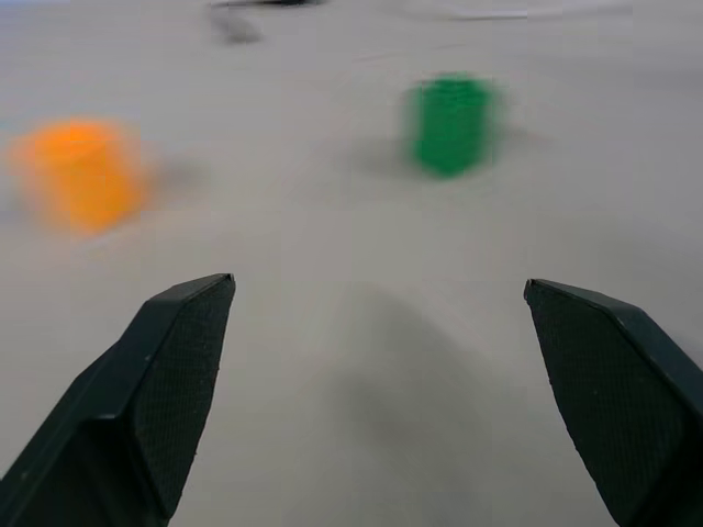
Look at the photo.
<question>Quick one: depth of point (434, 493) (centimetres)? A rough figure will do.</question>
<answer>8 cm</answer>
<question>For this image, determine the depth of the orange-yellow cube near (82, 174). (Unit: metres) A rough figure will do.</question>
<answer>0.19 m</answer>
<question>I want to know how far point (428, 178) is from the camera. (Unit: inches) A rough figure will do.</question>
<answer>8 in</answer>
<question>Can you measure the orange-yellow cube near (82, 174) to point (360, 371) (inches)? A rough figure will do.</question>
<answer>6 in</answer>
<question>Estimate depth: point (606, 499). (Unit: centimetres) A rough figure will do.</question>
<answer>7 cm</answer>
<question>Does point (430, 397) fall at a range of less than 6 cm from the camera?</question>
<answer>no</answer>
